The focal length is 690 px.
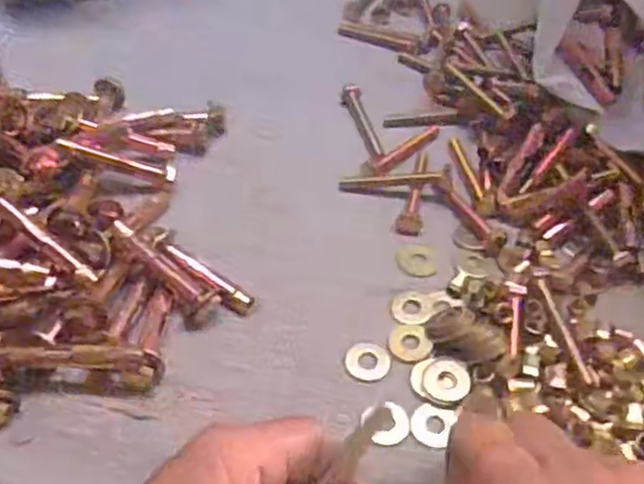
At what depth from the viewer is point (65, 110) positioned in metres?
0.381

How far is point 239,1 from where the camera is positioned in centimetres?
52.7

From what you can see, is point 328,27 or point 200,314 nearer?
point 200,314

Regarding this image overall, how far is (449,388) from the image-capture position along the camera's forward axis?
30.3 centimetres

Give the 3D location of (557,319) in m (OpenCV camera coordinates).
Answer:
(0.109, 0.036, 0.316)

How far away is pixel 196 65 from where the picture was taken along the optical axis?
48.9 cm

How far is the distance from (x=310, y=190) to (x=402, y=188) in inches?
2.54

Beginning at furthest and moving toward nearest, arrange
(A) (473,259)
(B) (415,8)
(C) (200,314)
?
(B) (415,8) → (A) (473,259) → (C) (200,314)

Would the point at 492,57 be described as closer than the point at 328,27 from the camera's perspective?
Yes

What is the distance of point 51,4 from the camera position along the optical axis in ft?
1.604

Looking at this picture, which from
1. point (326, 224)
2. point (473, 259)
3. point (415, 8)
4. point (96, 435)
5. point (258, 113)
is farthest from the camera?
point (415, 8)

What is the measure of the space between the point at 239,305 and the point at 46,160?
127mm

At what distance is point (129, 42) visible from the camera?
19.28 inches

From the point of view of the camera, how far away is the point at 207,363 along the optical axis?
31.3cm

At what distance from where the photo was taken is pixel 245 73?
491 millimetres

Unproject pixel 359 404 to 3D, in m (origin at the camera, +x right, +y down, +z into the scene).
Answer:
(0.017, 0.072, 0.304)

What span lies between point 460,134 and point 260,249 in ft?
0.473

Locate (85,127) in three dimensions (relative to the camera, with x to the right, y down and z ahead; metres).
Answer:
(-0.130, -0.063, 0.382)

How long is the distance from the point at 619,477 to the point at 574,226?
16.5 cm

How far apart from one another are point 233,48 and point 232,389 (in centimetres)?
28.7

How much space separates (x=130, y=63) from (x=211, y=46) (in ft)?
0.198

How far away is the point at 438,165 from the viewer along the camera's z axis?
406 mm
